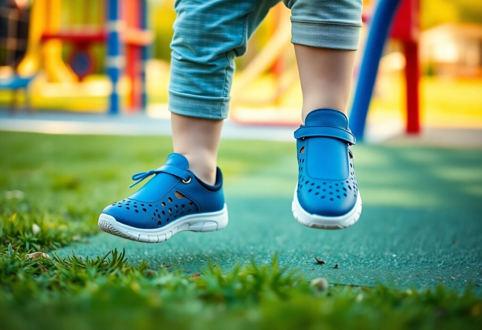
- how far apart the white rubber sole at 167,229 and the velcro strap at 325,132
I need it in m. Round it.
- Roughly 0.23 meters.
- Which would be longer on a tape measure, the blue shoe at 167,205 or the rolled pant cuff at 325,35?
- The blue shoe wins.
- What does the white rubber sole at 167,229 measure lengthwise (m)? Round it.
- It comes to about 0.15 meters.
